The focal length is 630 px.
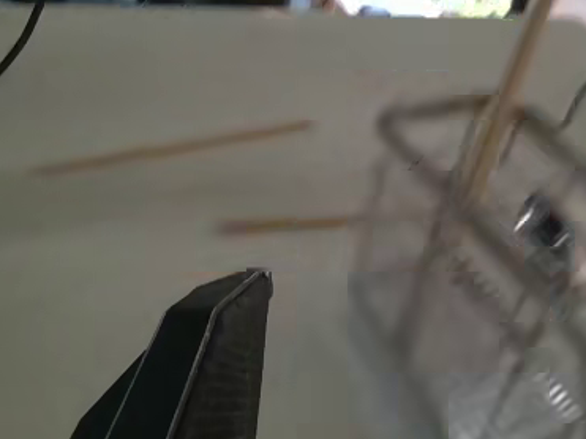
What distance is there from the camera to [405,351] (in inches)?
13.91

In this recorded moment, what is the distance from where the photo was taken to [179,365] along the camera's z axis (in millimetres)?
69

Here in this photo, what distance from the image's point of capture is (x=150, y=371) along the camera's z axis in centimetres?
6.9

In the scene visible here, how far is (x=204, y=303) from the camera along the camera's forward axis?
3.14 inches

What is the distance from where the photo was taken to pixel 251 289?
0.090 metres

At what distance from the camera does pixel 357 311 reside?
0.393 m

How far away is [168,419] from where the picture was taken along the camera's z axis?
62mm

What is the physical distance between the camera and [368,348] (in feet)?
1.205
